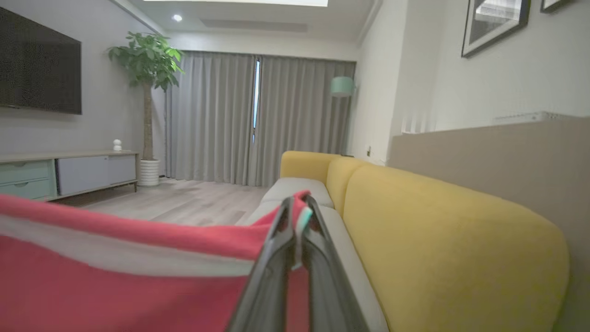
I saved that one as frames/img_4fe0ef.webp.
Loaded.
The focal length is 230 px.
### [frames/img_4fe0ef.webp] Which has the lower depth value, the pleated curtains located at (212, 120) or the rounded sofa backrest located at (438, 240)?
The rounded sofa backrest

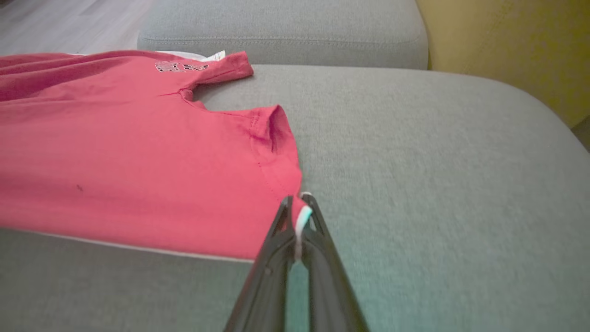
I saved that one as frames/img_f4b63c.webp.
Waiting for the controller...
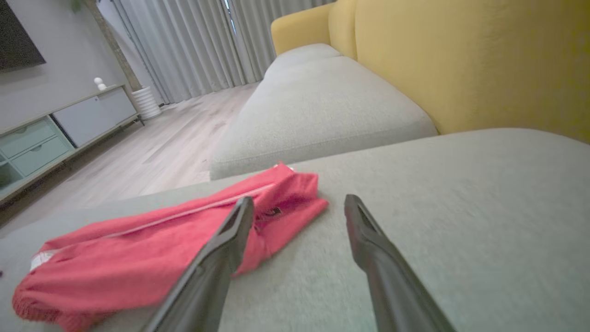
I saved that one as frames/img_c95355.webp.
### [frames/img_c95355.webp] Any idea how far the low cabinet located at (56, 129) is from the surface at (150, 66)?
About 6.7 ft

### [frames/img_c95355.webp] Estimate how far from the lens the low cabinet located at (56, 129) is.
About 5.8 ft

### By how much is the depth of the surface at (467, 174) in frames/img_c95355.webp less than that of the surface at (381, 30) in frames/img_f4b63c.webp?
0.4 ft

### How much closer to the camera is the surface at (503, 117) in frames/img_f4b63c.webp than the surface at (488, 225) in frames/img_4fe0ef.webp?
0.7 ft

